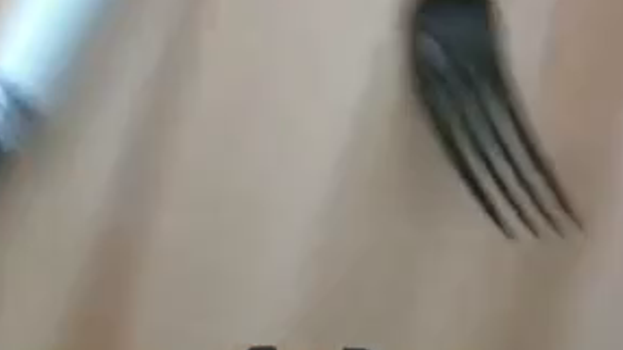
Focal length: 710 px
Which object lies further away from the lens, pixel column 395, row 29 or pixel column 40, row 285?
pixel column 395, row 29

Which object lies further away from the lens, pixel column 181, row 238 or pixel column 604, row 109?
pixel column 604, row 109

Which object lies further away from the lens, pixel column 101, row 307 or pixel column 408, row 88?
pixel column 408, row 88

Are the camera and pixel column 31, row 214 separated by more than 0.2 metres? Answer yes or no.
no

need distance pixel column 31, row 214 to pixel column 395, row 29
~0.093 metres

